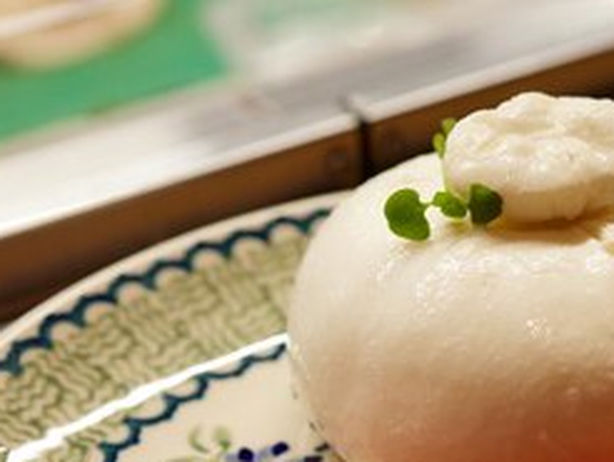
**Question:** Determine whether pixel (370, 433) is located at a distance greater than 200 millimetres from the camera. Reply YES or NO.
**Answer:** YES

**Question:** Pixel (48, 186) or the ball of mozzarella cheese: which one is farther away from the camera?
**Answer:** pixel (48, 186)

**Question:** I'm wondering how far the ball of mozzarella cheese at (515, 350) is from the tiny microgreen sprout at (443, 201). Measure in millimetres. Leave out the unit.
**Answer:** 33

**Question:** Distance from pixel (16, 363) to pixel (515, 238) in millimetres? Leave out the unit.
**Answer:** 106

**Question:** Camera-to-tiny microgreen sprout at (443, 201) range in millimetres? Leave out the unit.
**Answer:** 418

